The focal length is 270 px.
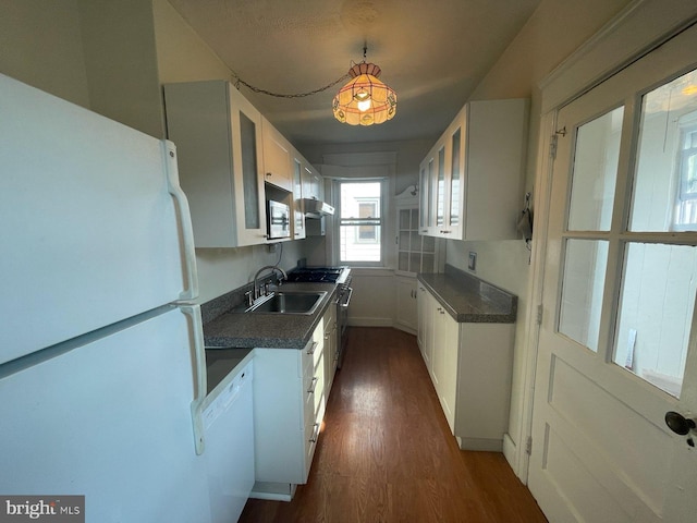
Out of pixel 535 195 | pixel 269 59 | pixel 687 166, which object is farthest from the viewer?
pixel 269 59

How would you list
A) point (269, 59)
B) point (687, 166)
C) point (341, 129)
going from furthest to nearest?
1. point (341, 129)
2. point (269, 59)
3. point (687, 166)

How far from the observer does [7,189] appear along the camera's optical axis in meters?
0.43

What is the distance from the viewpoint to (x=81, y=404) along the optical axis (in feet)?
1.71

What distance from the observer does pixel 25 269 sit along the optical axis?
448 mm

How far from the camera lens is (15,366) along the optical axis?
17.4 inches

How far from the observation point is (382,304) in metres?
4.09

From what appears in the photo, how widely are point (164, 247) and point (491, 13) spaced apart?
80.9 inches

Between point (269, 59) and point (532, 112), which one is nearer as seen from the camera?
point (532, 112)

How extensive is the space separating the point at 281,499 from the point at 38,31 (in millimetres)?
2431

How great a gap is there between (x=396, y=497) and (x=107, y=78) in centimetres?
262

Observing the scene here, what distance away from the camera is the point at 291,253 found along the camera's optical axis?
11.6 feet

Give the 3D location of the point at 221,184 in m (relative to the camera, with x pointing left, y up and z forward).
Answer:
(0.66, 0.40, 1.40)

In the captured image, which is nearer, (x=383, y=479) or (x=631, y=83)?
(x=631, y=83)

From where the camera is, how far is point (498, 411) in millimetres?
1794

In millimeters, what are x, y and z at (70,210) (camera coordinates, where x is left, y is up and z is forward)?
(531, 97, 514)

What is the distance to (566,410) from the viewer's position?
4.14 feet

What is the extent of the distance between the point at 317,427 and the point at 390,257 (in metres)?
2.65

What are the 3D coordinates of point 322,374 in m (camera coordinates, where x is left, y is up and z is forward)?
(0.19, -0.82, 1.95)

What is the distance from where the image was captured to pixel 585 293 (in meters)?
1.20

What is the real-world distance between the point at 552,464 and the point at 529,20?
95.9 inches

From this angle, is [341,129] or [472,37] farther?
[341,129]

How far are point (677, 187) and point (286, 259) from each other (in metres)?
3.10
